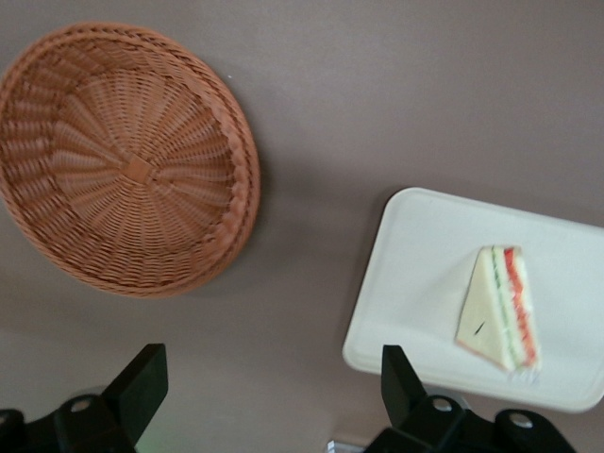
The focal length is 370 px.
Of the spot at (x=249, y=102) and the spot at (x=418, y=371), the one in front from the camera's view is the spot at (x=249, y=102).
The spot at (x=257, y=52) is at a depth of thirty-nine centimetres.
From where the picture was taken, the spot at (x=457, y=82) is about forty centimetres away.
